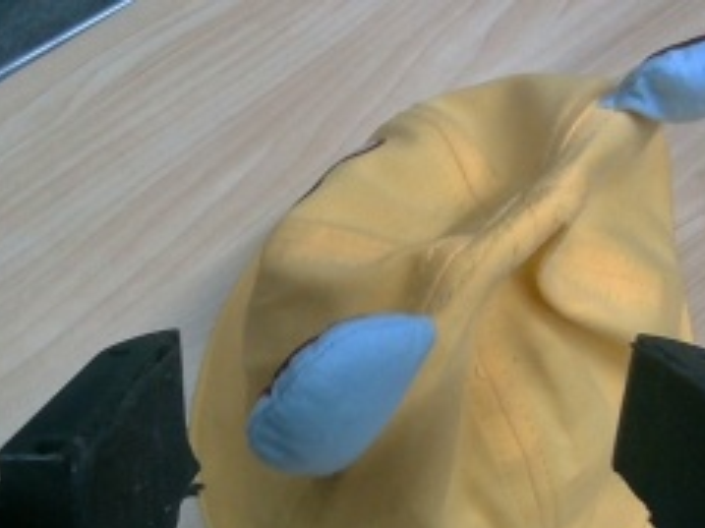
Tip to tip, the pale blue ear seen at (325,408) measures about 39 millimeters.
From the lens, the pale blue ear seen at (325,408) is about 117 millimeters away.
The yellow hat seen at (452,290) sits 136 millimeters from the camera.
